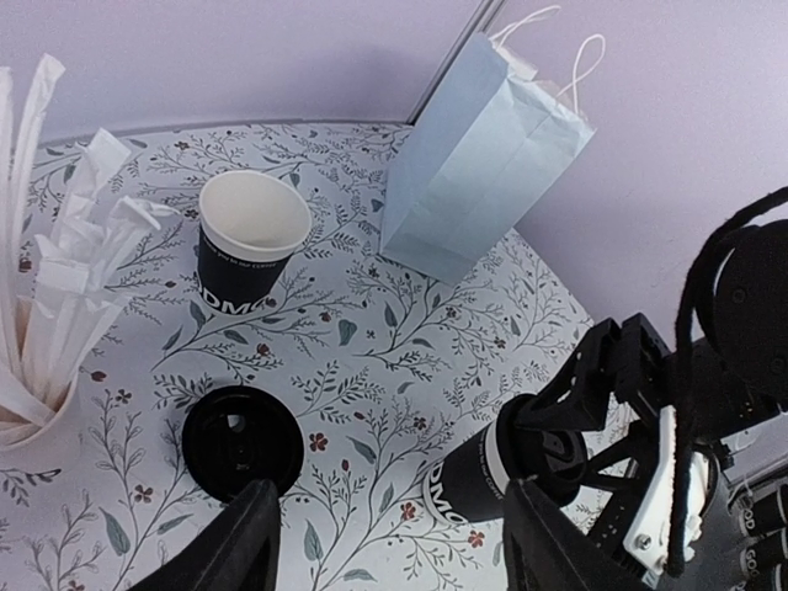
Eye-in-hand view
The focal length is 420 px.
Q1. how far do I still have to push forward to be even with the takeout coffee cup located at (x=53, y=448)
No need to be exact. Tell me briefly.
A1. 5 centimeters.

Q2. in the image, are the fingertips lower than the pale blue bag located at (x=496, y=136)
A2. Yes.

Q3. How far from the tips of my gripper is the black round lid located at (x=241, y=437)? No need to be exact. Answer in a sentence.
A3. I'd put it at 23 centimeters.

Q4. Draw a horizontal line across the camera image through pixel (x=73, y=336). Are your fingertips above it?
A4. No.

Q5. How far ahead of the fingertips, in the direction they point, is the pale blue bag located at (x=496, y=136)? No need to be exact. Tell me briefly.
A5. Around 35 centimeters to go.

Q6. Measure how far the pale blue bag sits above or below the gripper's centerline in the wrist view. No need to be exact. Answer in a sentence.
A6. It's 6 centimeters up.

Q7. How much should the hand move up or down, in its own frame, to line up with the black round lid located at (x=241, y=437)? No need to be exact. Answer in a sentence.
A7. The gripper's vertical error to the black round lid located at (x=241, y=437), expressed in its own frame, is 14 centimeters down.

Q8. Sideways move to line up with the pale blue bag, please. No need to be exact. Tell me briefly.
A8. For the pale blue bag: 10 centimeters to the right.

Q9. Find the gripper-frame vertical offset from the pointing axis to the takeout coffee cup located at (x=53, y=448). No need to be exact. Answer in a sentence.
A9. The TCP, moving up or down in the gripper's own frame to center on the takeout coffee cup located at (x=53, y=448), needs to go 6 centimeters down.

